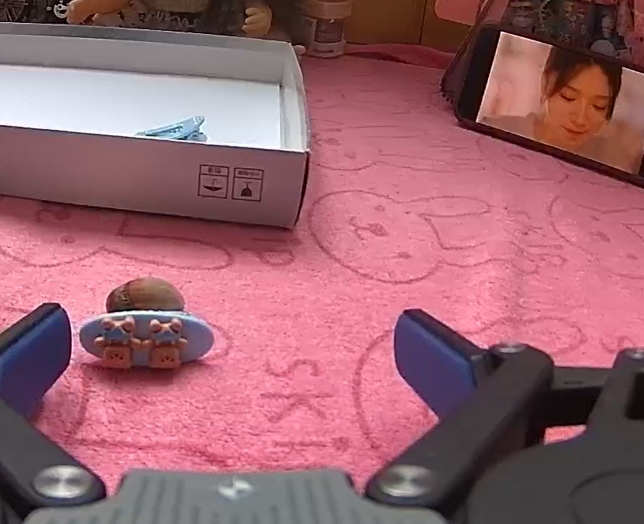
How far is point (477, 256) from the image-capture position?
0.258 meters

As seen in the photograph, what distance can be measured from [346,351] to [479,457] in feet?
0.410

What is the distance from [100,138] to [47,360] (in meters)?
0.133

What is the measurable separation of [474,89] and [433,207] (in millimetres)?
161

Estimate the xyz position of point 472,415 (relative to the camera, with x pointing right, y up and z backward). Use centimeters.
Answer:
(2.1, -2.1, -7.7)

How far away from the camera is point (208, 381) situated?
171 mm

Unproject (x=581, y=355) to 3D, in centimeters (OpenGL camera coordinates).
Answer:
(9.7, -3.7, -20.5)

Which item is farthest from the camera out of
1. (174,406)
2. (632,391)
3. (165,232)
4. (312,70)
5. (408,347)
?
(312,70)

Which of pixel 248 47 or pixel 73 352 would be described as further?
pixel 248 47

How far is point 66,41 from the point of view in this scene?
403 millimetres

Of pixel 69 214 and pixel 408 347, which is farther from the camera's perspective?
pixel 69 214

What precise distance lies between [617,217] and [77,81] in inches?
14.55

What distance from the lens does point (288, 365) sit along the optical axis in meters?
0.183

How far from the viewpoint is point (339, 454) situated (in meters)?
0.156

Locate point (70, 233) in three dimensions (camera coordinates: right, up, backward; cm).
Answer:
(-10.0, 1.0, -22.2)

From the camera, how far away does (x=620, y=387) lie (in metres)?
0.082

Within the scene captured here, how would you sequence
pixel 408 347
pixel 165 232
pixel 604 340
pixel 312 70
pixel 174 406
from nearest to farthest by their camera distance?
1. pixel 408 347
2. pixel 174 406
3. pixel 604 340
4. pixel 165 232
5. pixel 312 70

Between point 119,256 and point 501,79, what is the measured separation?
1.012ft

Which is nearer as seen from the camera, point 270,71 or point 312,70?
point 270,71

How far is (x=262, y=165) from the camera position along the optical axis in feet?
0.772

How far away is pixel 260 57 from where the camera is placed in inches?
16.81

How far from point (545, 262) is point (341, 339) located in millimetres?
118

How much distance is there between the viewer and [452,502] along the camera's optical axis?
0.206 ft
